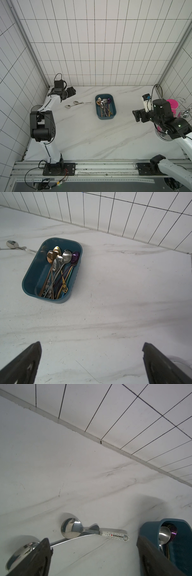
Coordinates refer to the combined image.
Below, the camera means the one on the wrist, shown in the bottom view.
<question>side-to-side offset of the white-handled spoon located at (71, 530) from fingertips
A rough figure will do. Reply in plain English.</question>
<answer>About 42 mm left.</answer>
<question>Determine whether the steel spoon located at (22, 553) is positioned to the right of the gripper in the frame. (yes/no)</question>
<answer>no</answer>
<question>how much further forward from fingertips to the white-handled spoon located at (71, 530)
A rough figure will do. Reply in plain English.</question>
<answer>94 mm or so.</answer>
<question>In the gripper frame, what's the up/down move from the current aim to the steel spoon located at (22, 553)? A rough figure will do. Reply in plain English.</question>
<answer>That's 89 mm down, gripper frame.</answer>
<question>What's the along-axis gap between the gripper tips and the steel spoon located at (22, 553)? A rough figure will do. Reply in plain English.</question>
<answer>The steel spoon located at (22, 553): 43 mm.</answer>
